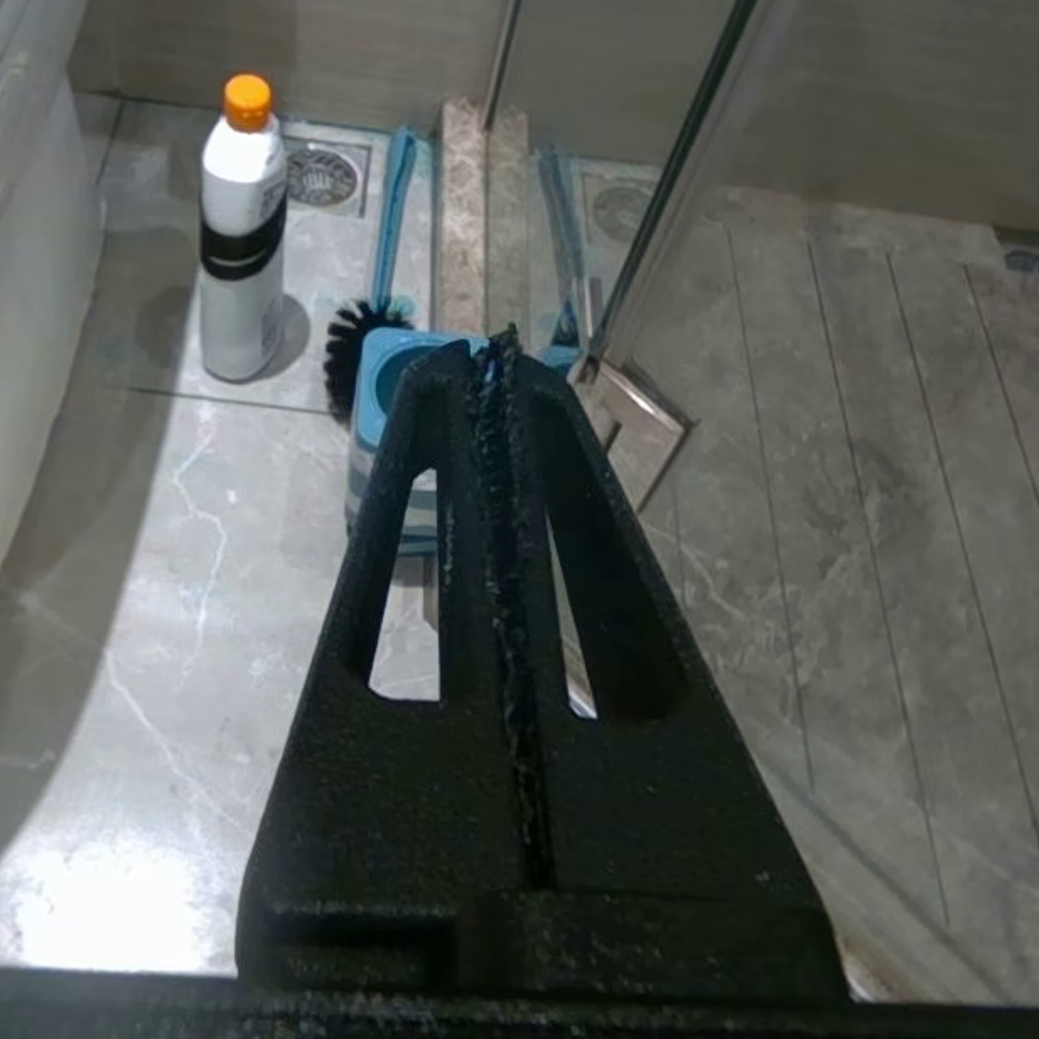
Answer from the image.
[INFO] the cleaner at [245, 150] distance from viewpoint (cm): 75
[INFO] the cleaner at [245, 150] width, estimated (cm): 6
